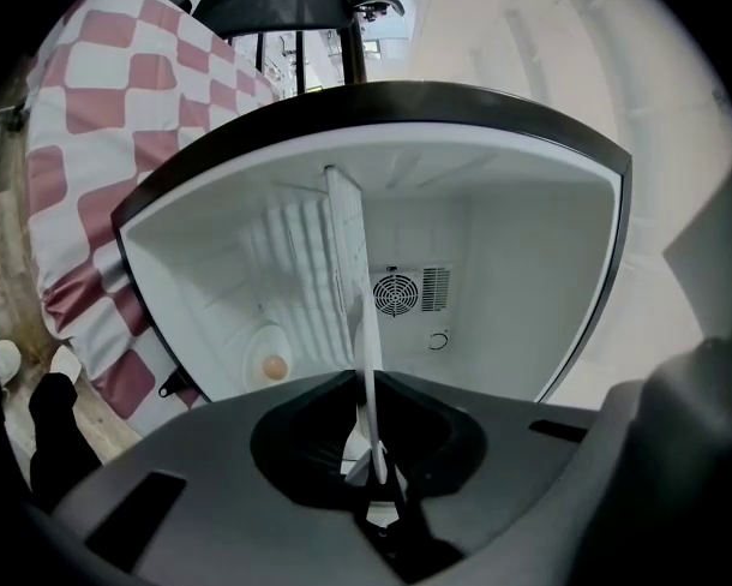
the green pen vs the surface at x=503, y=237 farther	Green pen not visible.
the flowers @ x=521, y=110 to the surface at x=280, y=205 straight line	Not visible.
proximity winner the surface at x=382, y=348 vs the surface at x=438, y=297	The surface at x=438, y=297.
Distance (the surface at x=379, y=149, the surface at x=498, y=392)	30.9 cm.
